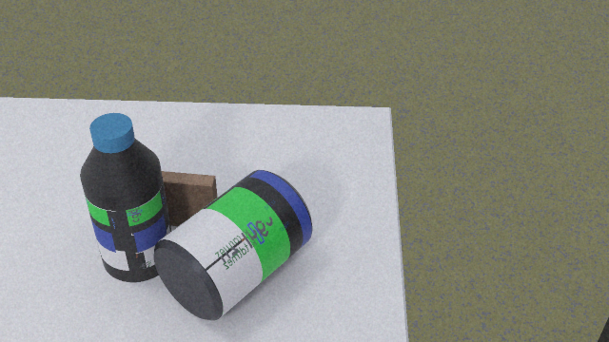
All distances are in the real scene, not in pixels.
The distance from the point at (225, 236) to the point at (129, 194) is 0.076 m.
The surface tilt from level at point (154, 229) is 90 degrees.
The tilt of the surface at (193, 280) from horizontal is 90 degrees.
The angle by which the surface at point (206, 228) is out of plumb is 87 degrees.
